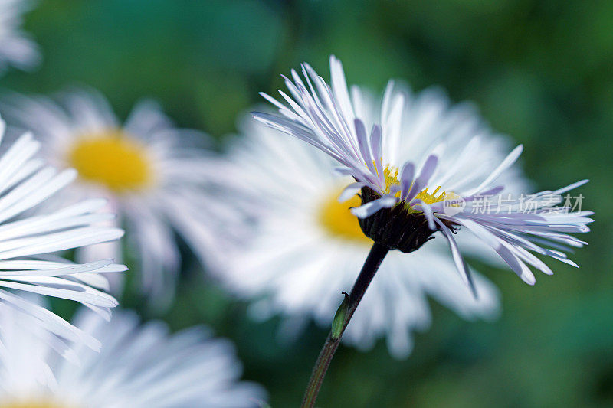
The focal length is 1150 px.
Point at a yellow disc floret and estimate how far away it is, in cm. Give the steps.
Pixel: (112, 161)
Endpoints: (72, 148), (152, 174)
Span in pixels = sqrt((152 - 72)^2 + (174 - 148)^2) = 84 px
Actual span ≈ 1.5 cm
Distance from the camera = focal length * actual span / span in pixels = 1150 * 1.5 / 84 = 20.5 cm
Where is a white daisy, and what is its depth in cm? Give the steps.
Pixel: (423, 178)
Endpoints: (264, 96), (572, 263)
Span in pixels = sqrt((572 - 264)^2 + (263 - 96)^2) = 350 px
Actual span ≈ 3.5 cm
Distance from the camera = focal length * actual span / span in pixels = 1150 * 3.5 / 350 = 11.5 cm
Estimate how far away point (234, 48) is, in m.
0.27
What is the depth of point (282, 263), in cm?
19.1
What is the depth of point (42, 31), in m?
0.28
